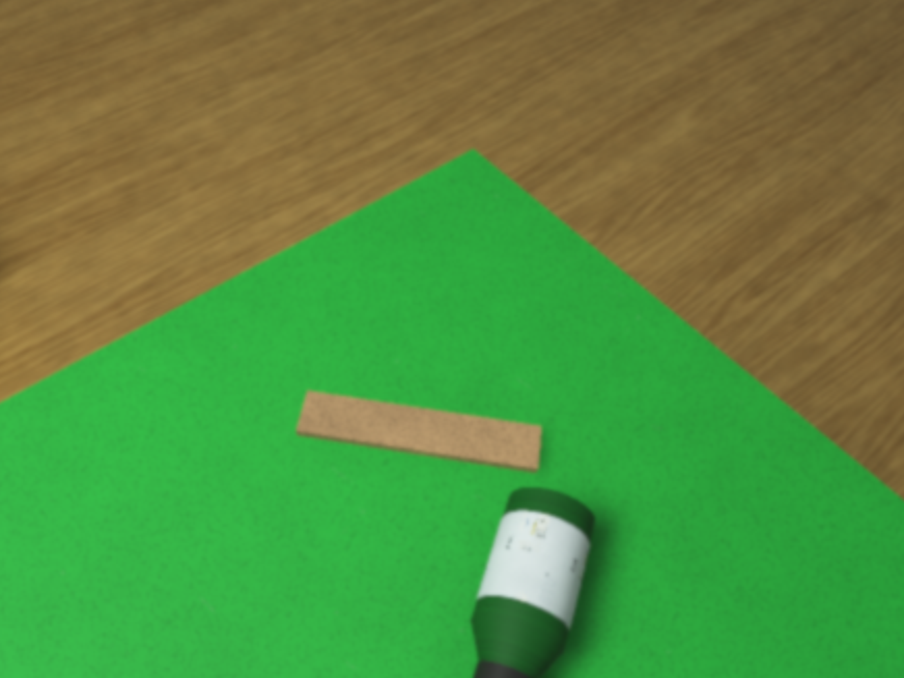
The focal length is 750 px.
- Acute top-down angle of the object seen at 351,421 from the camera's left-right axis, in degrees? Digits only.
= 8
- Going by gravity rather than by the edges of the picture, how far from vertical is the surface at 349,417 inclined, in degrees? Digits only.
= 90
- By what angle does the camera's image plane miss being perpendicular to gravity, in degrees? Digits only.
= 36
